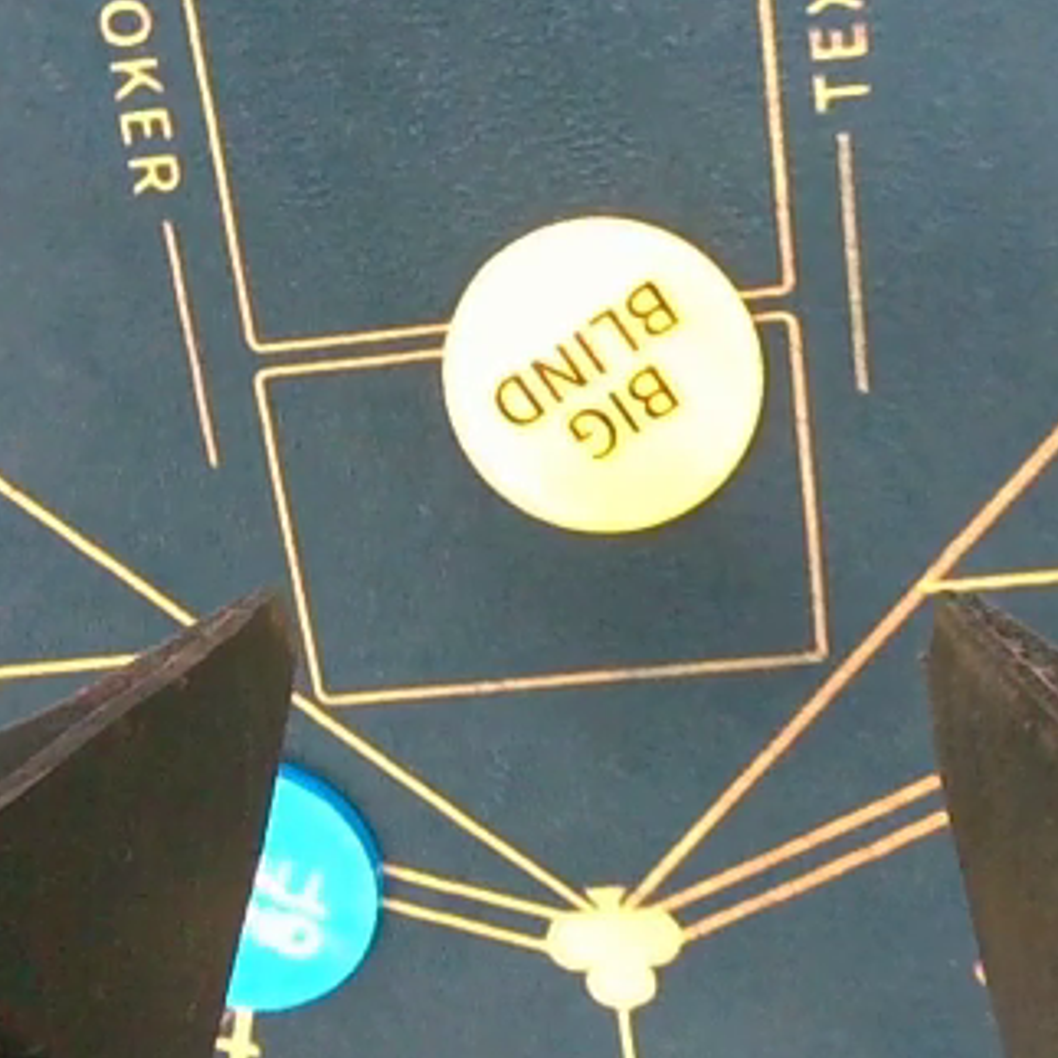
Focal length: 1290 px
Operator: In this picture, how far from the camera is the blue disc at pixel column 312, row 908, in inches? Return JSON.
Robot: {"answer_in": 9.1}
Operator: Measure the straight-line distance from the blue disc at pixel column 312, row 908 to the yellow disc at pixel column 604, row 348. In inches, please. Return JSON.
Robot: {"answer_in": 4.6}
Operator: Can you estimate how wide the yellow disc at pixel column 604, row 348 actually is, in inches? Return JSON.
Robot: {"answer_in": 2.0}
